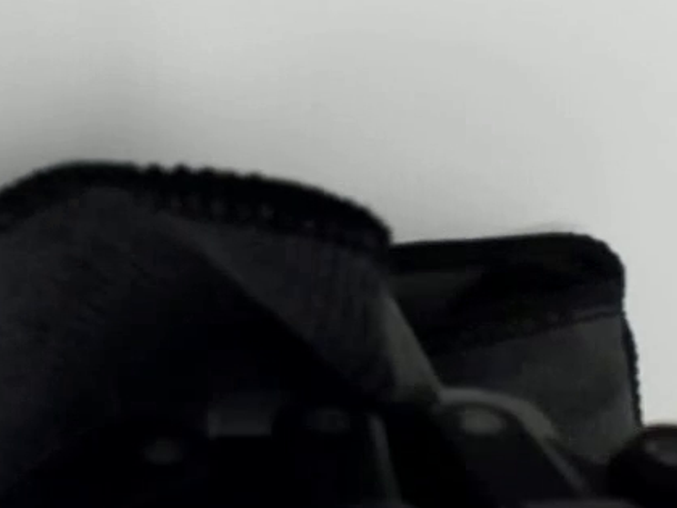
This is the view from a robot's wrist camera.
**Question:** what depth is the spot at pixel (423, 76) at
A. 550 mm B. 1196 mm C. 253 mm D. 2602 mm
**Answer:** C

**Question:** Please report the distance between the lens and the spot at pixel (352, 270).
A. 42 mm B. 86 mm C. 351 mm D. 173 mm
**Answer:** D

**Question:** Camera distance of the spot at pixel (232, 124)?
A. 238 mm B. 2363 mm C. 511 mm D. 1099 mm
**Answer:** A

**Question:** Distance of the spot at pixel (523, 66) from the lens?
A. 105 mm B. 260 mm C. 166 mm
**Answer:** B

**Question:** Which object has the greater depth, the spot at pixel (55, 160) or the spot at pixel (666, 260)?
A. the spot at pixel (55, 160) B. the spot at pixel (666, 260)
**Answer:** B

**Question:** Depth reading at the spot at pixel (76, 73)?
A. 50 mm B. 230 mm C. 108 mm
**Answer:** B

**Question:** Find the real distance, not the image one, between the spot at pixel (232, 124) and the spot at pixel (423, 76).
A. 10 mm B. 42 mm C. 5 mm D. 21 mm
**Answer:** B

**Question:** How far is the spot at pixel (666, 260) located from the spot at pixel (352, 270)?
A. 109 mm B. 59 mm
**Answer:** A

